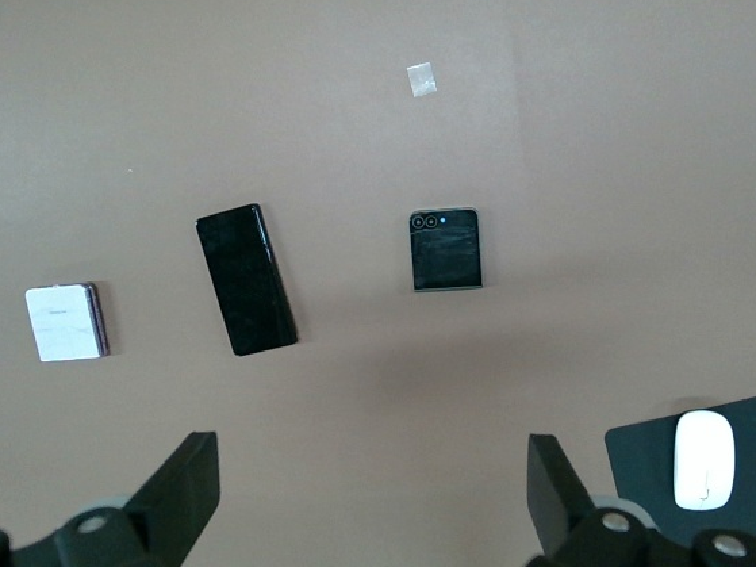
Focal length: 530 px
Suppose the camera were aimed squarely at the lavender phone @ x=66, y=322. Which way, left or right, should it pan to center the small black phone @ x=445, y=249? right
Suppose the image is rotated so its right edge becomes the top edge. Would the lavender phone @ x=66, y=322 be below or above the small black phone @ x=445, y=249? below
